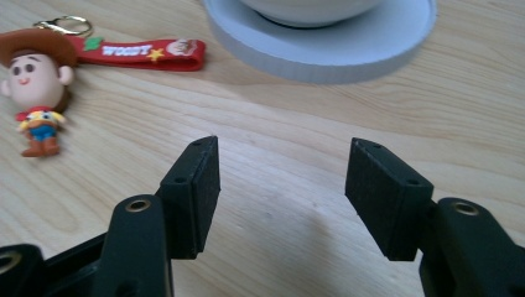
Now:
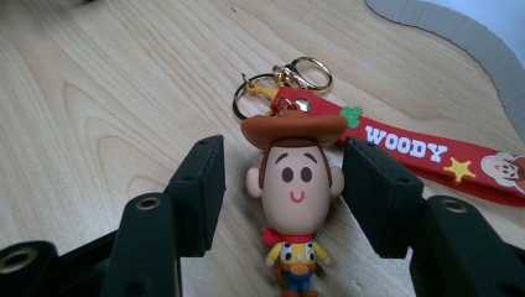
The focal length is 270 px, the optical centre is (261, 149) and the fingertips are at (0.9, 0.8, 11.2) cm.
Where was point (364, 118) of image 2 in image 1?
[104, 42]
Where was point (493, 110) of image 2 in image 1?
[200, 25]
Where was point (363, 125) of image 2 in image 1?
[101, 46]
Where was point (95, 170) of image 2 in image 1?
out of view
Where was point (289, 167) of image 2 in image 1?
[18, 66]
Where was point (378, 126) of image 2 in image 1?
[112, 45]
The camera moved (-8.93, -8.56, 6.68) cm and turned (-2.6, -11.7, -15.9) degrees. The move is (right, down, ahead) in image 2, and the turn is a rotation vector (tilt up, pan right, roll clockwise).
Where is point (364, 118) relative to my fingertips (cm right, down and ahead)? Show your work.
Same point in image 1: (104, 42)
Lens distortion: small
With the camera's turn undone = (104, 42) rotated by (2.6, 11.7, 15.9) degrees = (201, 7)
Disparity in x = 201 − 364 = -163 px
Pixels from centre = 201 − 261 = -60 px
Depth = (focal length × move right − pixels from centre × move ahead) / disparity = (270 × (-8.93) − (-60) × 6.68) / (-163) = (-2411.1 − (-400.8)) / (-163) = -2010.3 / (-163) = 12.3 cm
Right of the camera = (x − centre x) × depth / focal length = (364 − 261) × 12.3 / 270 = 4.7 cm
Down from the camera = (y − centre y) × depth / focal length = (118 − 149) × 12.3 / 270 = -1.4 cm
From the fingertips = (right, down, depth) − fingertips = (4.7, -1.4, 12.3) − (0.9, 0.8, 11.2) = (3.8, -2.2, 1.1) cm
Between the fingers? no
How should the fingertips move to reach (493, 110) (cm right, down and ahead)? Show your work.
Same point in image 1: (200, 25)
Lens distortion: small
With the camera's turn undone = (200, 25) rotated by (2.6, 11.7, 15.9) degrees = (293, 7)
Disparity in x = 293 − 493 = -200 px
Pixels from centre = 293 − 261 = 32 px
Depth = (focal length × move right − pixels from centre × move ahead) / disparity = (270 × (-8.93) − 32 × 6.68) / (-200) = (-2411.1 − 213.76) / (-200) = -2624.86 / (-200) = 13.1 cm
Right of the camera = (x − centre x) × depth / focal length = (493 − 261) × 13.1 / 270 = 11.3 cm
Down from the camera = (y − centre y) × depth / focal length = (110 − 149) × 13.1 / 270 = -1.9 cm
From the fingertips = (right, down, depth) − fingertips = (11.3, -1.9, 13.1) − (0.9, 0.8, 11.2) = (10.4, -2.7, 1.9) cm
Between the fingers? no
